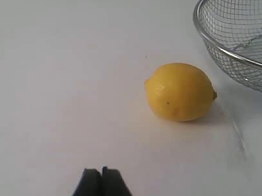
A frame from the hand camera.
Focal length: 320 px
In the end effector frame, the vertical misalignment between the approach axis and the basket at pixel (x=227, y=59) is 0.7 cm up.
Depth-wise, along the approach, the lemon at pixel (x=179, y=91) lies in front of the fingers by 16.5 cm.
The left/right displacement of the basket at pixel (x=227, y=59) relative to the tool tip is 12.3 cm right.
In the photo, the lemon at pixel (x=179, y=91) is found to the right of the gripper.
